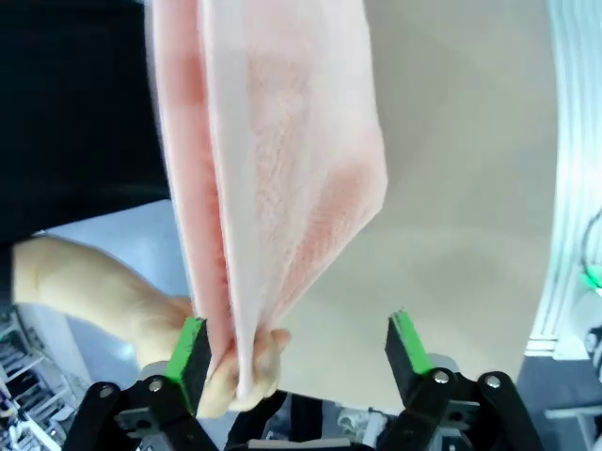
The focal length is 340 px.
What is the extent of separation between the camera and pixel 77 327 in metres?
2.635

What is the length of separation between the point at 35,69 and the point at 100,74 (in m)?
0.103

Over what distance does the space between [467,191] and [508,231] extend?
0.313 ft

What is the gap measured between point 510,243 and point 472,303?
0.121 metres

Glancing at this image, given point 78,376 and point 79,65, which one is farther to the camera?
point 78,376

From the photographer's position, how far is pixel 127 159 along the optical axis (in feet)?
1.512

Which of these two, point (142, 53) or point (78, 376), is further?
point (78, 376)

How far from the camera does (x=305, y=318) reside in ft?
2.133

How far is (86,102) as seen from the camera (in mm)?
379

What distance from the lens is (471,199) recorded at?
1.577 feet

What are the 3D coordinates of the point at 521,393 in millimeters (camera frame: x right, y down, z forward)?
(1208, 886, 1438)

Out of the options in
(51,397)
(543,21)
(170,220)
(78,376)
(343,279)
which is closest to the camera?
(543,21)

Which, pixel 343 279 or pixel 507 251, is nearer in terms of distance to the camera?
pixel 507 251

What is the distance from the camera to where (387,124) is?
0.494 m

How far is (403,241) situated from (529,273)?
0.748 feet

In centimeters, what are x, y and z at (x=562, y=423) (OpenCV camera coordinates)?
(158.1, 116.1, 137.3)

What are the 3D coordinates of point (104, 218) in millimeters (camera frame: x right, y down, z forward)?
(-1339, -88, 2077)

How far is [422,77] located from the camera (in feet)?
1.487

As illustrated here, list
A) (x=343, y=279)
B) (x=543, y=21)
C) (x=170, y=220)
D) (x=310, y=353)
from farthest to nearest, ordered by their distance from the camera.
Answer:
(x=170, y=220)
(x=310, y=353)
(x=343, y=279)
(x=543, y=21)

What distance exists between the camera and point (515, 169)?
0.441m

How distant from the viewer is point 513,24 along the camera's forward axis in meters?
0.374

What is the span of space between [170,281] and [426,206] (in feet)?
6.002

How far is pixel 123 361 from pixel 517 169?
299.9 cm
